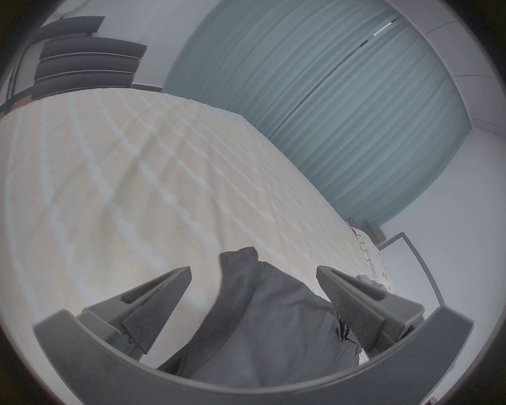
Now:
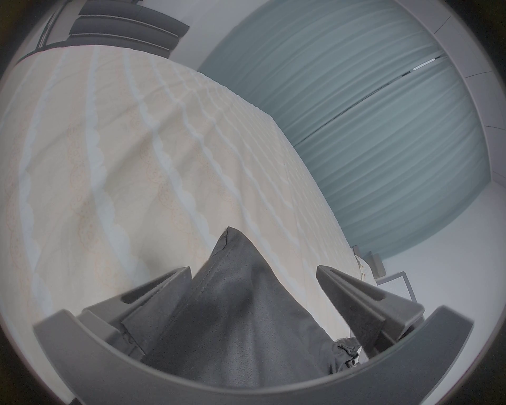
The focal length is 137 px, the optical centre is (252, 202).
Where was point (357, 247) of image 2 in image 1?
[352, 219]
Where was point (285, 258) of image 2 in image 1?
[261, 232]
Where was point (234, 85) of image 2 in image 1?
[201, 92]
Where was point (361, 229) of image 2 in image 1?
[352, 200]
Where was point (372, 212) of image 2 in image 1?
[358, 182]
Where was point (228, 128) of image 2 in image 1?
[196, 138]
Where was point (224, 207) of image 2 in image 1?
[199, 200]
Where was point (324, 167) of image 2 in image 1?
[302, 150]
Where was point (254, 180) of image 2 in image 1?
[225, 176]
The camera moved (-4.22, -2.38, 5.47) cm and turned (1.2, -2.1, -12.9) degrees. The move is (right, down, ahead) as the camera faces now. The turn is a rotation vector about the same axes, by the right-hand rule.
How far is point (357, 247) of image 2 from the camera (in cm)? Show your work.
In image 1: (352, 219)
Lens distortion: too large to triangulate
Estimated depth ≈ 132.3 cm
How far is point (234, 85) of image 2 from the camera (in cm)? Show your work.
In image 1: (201, 92)
Lens distortion: too large to triangulate
Estimated depth ≈ 121.0 cm
